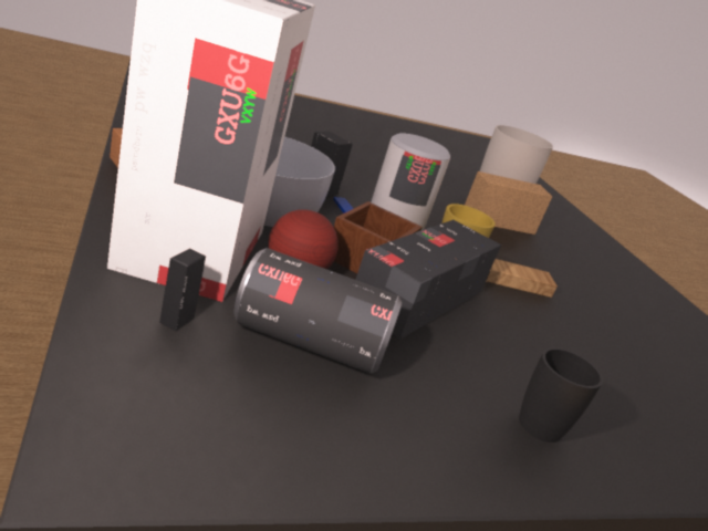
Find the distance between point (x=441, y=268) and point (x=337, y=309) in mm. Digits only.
140
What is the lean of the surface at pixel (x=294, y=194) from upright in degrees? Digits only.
3
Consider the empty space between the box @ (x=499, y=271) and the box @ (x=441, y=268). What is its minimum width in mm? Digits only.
31
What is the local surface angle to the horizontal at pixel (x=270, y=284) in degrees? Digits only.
49
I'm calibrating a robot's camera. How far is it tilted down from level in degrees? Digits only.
27
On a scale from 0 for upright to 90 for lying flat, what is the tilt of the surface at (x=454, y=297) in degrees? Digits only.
0
